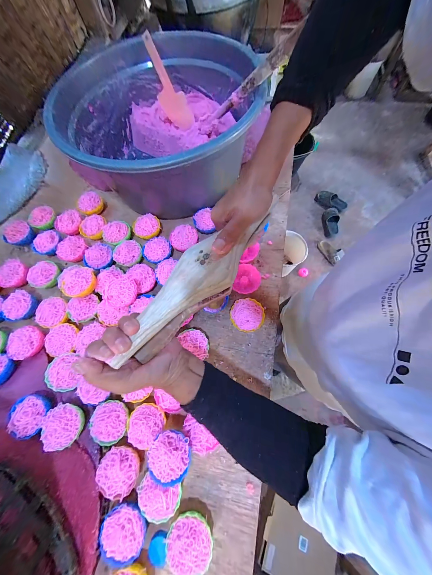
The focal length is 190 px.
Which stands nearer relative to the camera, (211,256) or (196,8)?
(211,256)

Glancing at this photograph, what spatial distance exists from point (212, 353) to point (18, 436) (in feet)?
1.046

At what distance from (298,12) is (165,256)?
209.4cm

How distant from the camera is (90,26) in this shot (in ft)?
2.390

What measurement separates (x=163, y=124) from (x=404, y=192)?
168.8 centimetres

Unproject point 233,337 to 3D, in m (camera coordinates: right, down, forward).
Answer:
(0.032, 0.095, 0.365)

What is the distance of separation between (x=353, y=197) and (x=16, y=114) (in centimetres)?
177.7

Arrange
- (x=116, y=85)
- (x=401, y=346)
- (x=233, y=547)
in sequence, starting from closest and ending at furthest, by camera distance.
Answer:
(x=401, y=346) → (x=233, y=547) → (x=116, y=85)

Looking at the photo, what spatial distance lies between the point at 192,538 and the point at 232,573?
0.078m

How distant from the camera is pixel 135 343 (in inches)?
7.75

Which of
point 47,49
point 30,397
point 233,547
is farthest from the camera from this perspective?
point 47,49

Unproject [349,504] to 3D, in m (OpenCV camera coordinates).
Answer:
(0.115, 0.187, 0.166)

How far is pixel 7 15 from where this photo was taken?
530mm

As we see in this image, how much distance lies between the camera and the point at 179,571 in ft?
0.803

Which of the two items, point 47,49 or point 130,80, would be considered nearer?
point 130,80

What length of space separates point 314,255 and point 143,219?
48.22 inches

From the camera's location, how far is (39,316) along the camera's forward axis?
1.201 feet

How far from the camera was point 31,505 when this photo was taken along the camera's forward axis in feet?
0.908

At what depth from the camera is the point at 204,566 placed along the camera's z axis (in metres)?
0.246

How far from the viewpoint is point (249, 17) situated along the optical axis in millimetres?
722

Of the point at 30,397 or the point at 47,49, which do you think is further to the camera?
the point at 47,49

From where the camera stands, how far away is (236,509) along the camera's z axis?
282 millimetres

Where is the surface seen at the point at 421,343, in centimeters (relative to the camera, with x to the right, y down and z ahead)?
(18.8, 5.2, 17.7)
